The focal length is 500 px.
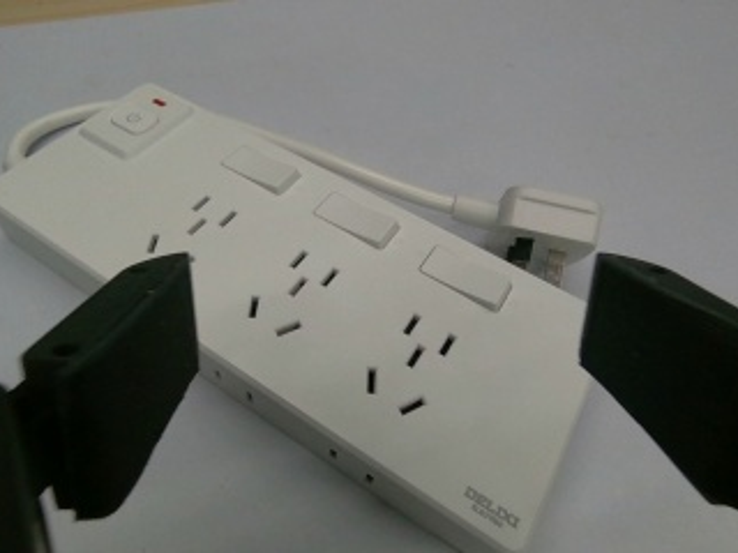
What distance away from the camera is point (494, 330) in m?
0.16

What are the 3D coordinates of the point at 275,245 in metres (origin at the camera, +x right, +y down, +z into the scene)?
(-0.032, -0.011, 0.173)

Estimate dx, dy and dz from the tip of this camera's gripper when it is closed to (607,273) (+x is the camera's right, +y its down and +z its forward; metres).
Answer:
(0.037, -0.003, -0.019)

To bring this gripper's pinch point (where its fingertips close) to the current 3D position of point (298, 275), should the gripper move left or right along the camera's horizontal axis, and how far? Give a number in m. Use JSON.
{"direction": "left", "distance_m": 0.031}

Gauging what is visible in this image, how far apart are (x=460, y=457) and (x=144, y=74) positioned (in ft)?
0.80

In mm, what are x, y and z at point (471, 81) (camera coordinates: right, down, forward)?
(57, -109, 280)

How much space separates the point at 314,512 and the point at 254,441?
2.9cm

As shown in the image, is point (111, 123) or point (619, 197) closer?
point (111, 123)

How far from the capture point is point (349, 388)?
146mm

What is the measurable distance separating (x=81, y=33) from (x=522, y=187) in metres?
0.26

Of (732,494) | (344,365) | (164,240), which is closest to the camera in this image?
(732,494)

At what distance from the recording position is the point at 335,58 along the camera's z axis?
11.10 inches

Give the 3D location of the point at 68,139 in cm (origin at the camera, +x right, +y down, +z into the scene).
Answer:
(-11.9, -5.4, 19.4)

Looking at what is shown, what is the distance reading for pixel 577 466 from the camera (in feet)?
0.54

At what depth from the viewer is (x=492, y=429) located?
14.3 centimetres

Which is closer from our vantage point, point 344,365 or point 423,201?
point 344,365

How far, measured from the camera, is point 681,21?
340 millimetres

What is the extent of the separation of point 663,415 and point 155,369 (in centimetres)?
8.3

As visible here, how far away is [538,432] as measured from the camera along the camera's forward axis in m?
0.14

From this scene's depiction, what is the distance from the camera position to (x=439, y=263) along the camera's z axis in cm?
17.4

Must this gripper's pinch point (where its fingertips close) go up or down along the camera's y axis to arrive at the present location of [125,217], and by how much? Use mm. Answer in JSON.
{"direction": "up", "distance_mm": 23}

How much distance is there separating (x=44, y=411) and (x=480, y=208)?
163 millimetres

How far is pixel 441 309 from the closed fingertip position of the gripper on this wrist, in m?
0.06

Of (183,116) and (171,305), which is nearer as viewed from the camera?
(171,305)

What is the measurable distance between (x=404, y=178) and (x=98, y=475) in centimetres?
18.8

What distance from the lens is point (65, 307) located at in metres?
0.18

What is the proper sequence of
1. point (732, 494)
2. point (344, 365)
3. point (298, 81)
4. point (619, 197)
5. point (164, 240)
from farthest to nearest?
point (298, 81) → point (619, 197) → point (164, 240) → point (344, 365) → point (732, 494)
